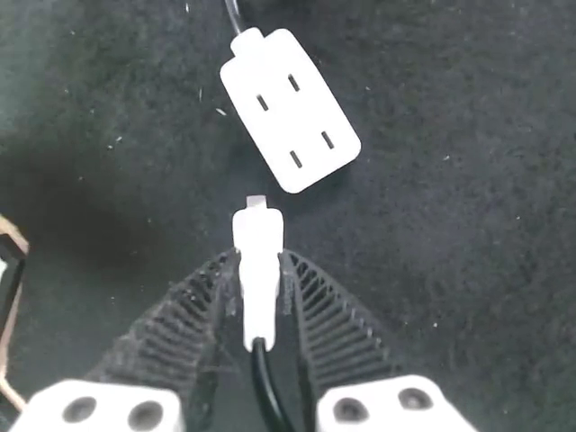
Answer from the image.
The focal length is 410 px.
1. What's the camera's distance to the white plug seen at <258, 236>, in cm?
12.5 centimeters
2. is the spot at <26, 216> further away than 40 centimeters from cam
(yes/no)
No
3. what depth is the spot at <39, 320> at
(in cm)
16.3 centimeters
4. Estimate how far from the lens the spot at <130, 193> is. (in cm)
15.6 centimeters
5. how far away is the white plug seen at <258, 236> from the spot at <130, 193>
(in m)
0.061 meters
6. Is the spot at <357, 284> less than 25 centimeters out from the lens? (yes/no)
Yes
